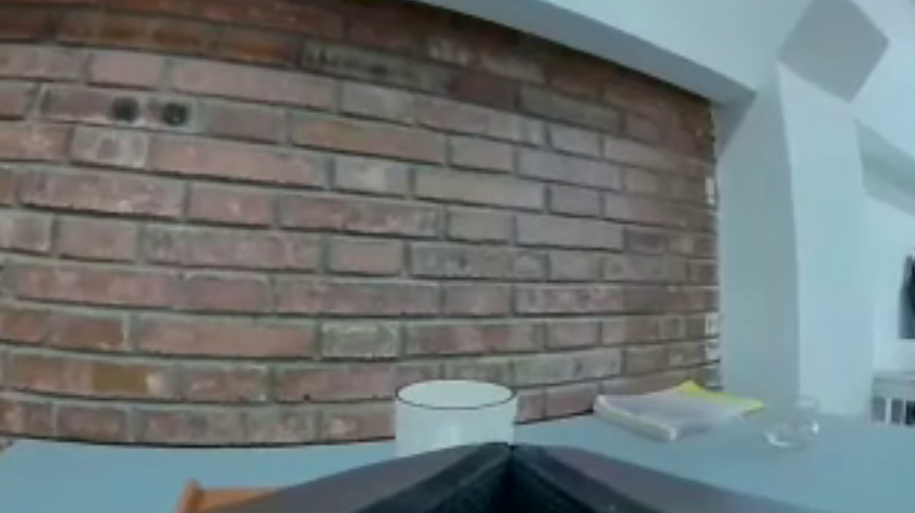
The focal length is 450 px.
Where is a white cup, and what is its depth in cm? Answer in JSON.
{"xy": [441, 414], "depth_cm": 23.1}
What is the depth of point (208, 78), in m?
0.535
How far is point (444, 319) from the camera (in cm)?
65.6
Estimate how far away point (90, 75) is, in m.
0.460
